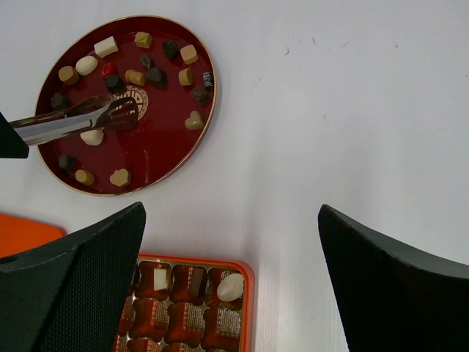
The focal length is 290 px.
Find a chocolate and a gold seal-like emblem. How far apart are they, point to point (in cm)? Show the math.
Chocolate: pixel (170, 47), depth ≈ 44.9 cm
Gold seal-like emblem: pixel (137, 93), depth ≈ 45.5 cm
Difference across the image ≈ 8.9 cm
Depth difference = 45.5 - 44.9 = 0.6 cm
Straight-line distance = √(difference across the image² + depth difference²) = √(8.9² + 0.6²) = 8.9 cm
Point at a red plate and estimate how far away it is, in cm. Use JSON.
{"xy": [152, 150], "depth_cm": 42.5}
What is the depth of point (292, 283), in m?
0.349
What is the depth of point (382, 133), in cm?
37.3
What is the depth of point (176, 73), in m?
0.451
